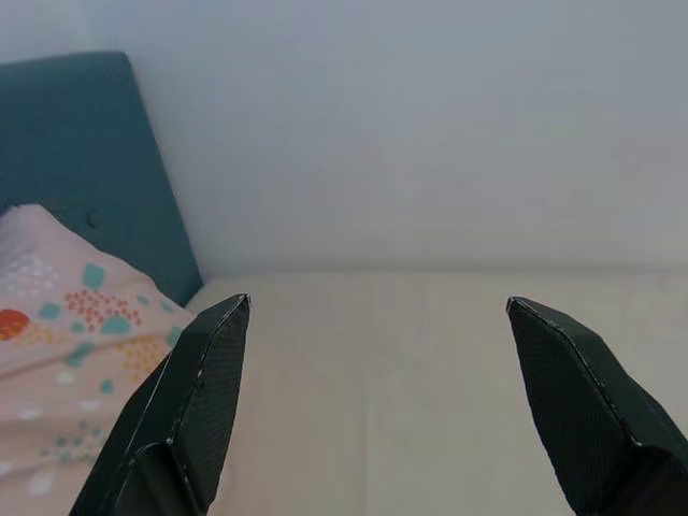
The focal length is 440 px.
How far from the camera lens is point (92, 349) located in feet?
1.423

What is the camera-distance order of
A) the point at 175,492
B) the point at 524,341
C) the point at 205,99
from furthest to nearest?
the point at 205,99 > the point at 524,341 > the point at 175,492

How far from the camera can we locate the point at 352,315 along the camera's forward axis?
794 millimetres

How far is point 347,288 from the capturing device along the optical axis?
0.863 meters

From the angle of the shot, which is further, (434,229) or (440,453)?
(434,229)

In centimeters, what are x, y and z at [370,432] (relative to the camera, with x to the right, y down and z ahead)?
(4.0, 24.3, 58.2)

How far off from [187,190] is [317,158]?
0.911ft

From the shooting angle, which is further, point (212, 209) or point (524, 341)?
point (212, 209)

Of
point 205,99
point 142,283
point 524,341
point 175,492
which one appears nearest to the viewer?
point 175,492

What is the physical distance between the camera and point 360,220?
2.783 ft

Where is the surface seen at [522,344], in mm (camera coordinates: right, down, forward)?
(45, 23, 106)

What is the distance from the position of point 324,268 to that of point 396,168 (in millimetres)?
264

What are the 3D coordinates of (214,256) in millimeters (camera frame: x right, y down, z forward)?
(-272, 10, 942)

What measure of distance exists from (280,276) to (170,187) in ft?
0.915

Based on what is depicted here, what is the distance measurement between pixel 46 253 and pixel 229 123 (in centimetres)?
42.4

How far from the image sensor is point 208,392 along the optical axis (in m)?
0.080

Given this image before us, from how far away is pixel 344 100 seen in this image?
755 millimetres

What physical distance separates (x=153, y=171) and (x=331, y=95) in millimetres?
348

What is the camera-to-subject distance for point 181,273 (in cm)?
83.5

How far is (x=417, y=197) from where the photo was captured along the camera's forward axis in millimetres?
809

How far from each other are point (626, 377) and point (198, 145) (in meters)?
0.849

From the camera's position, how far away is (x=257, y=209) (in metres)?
0.869
